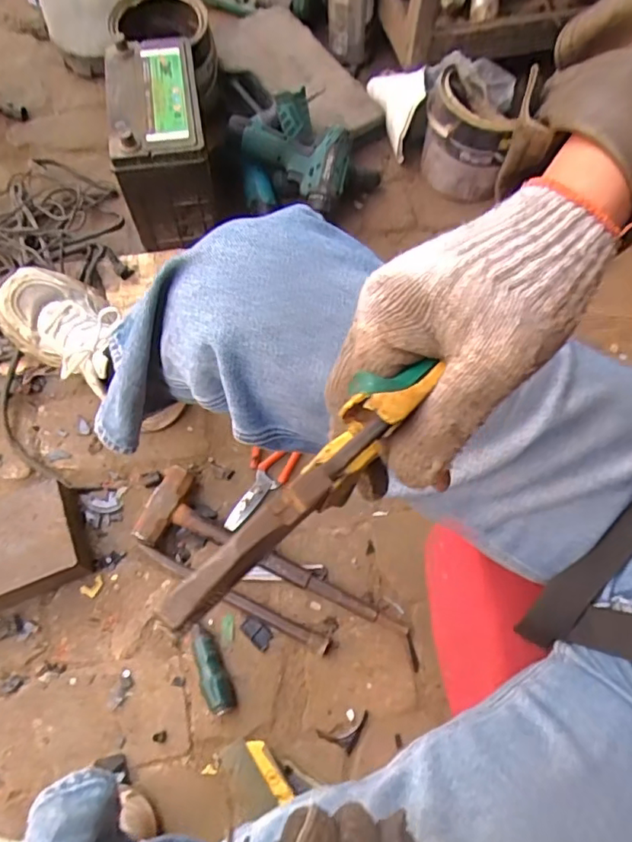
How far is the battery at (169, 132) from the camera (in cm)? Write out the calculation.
Endpoints: (154, 40), (171, 249)
Actual size ≈ 28.4 cm
Size in pixels = √((171 - 154)² + (249 - 40)²) = 210 px
Focal length ≈ 560 px
Depth = focal length · actual size / size in pixels = 560 · 28.4 / 210 = 75.7 cm
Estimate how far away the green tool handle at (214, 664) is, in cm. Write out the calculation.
Endpoints: (195, 624), (226, 713)
Actual size ≈ 11.0 cm
Size in pixels = √((226 - 195)² + (713 - 624)²) = 94 px
Depth = focal length · actual size / size in pixels = 560 · 11.0 / 94 = 65.5 cm
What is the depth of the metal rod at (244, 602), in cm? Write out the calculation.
Endpoints: (144, 554), (331, 649)
Actual size ≈ 24.9 cm
Size in pixels = √((331 - 144)² + (649 - 554)²) = 210 px
Depth = focal length · actual size / size in pixels = 560 · 24.9 / 210 = 66.4 cm
